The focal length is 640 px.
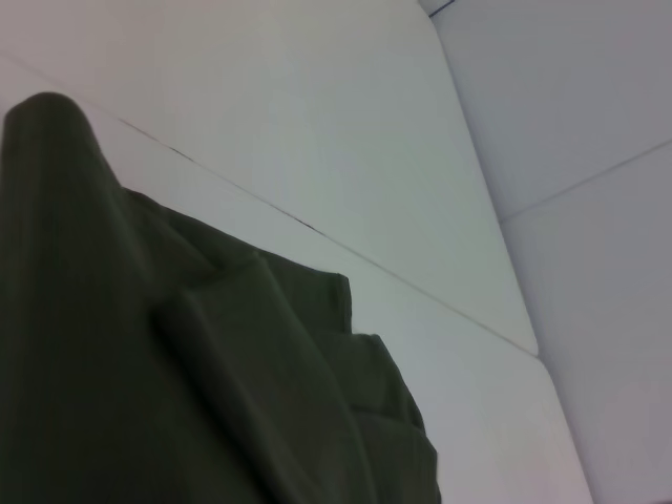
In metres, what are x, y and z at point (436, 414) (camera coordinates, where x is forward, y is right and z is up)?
(0.468, 0.078, -0.116)

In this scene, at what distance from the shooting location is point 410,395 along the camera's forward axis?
428 mm

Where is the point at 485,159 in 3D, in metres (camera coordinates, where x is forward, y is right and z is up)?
(0.917, 0.224, 0.139)

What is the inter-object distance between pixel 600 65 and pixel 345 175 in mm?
506

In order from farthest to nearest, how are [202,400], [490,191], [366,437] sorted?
[490,191] > [366,437] > [202,400]

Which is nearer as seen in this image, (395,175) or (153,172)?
(153,172)

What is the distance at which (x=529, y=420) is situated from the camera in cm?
63.6

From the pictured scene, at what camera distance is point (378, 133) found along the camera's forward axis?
61.7 cm

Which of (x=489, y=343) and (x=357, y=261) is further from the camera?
(x=489, y=343)

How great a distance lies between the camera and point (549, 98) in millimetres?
876

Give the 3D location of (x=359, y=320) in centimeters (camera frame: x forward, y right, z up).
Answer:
(43.0, 2.1, -4.4)

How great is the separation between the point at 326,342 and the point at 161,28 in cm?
20.8

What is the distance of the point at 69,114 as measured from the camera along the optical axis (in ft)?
0.897

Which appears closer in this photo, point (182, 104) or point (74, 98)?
point (74, 98)

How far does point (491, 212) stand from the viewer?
0.866m

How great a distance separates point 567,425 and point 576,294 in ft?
0.515

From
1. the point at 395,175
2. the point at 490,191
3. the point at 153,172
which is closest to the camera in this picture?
the point at 153,172

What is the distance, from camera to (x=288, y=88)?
1.609 ft

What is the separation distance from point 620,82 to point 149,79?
2.206 ft

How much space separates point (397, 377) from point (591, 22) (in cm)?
66.3

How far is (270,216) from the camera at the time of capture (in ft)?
1.283

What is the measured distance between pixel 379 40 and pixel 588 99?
296 millimetres

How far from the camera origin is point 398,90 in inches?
28.86
